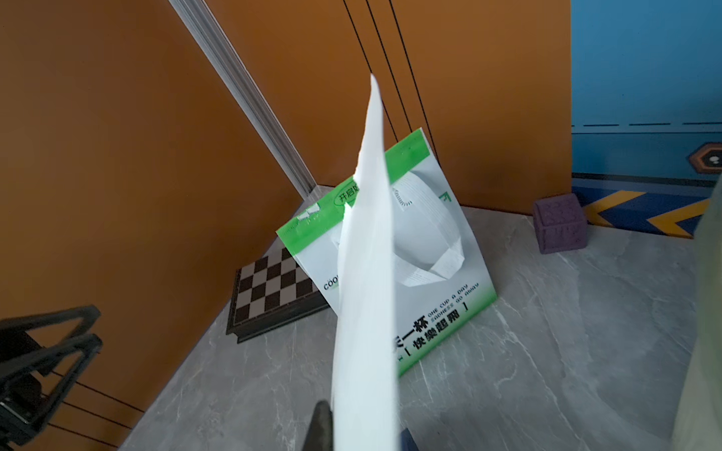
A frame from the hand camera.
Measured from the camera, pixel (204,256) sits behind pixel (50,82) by 24 centimeters.
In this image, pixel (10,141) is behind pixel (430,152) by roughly 9 centimeters.
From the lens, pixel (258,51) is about 66 centimeters away.
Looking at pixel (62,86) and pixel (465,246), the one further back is pixel (62,86).
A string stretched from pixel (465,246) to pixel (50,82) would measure 68 centimeters.
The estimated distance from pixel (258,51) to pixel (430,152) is 46 centimeters.
